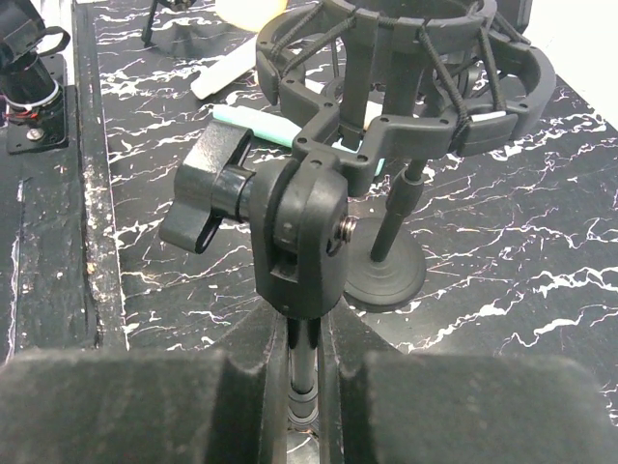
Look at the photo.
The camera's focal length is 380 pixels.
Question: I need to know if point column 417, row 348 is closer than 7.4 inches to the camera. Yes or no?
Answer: no

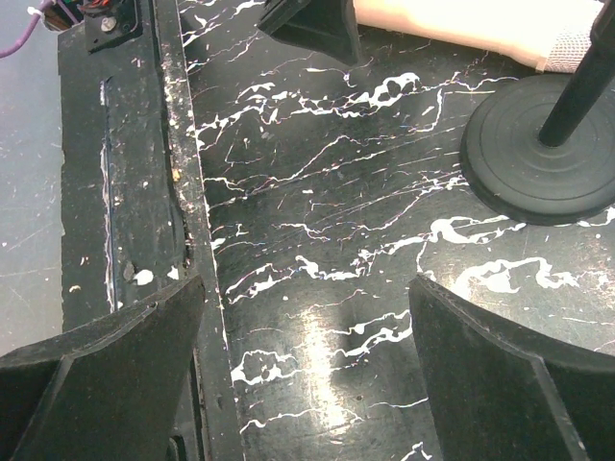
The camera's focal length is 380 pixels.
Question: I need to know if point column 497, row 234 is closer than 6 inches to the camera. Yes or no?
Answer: no

